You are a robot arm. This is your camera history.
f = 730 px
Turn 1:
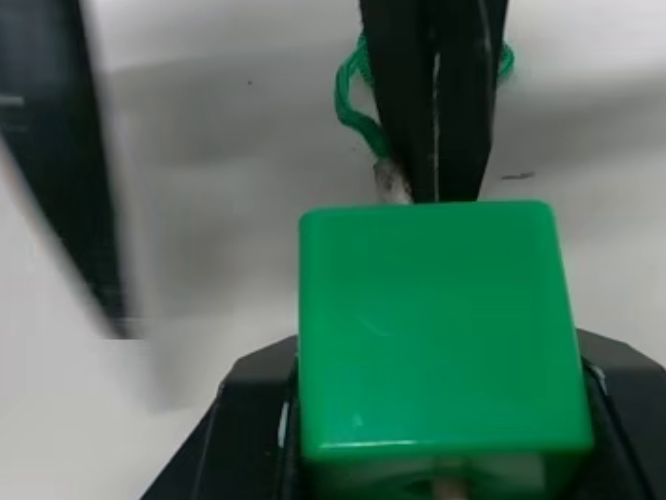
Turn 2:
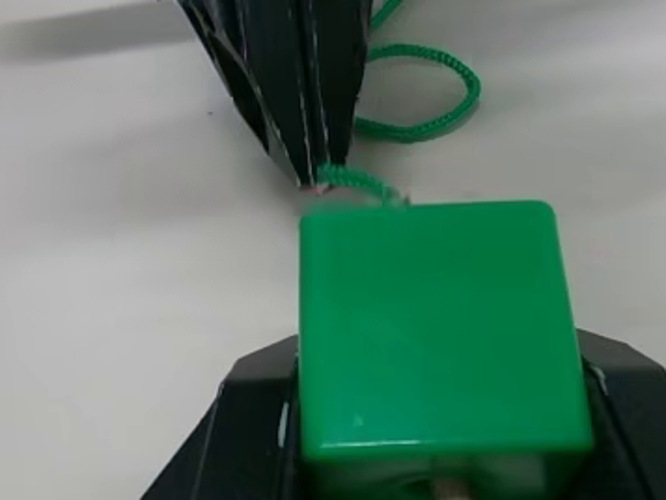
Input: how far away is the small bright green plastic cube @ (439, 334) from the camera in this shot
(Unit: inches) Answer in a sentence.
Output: Along the camera's viewing axis, the small bright green plastic cube @ (439, 334) is 2.8 inches out.
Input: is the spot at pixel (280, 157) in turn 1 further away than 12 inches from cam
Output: no
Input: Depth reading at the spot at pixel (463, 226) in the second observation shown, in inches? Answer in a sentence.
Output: Measured from the camera, the spot at pixel (463, 226) in the second observation shown is 3.0 inches away.
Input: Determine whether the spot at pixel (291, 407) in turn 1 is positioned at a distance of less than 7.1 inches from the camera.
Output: yes
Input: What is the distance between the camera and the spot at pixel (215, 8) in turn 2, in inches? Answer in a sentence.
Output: The picture puts the spot at pixel (215, 8) in turn 2 at a depth of 4.0 inches.
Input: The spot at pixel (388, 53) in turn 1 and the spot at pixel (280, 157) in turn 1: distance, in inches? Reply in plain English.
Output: Straight-line distance, the spot at pixel (388, 53) in turn 1 to the spot at pixel (280, 157) in turn 1: 1.3 inches.
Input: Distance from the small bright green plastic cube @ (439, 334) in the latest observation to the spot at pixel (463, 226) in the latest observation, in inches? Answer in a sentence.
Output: distance from the spot at pixel (463, 226) in the latest observation to the small bright green plastic cube @ (439, 334) in the latest observation is roughly 0.5 inches
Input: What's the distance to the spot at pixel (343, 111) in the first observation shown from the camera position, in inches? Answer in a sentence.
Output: The picture puts the spot at pixel (343, 111) in the first observation shown at a depth of 5.1 inches.
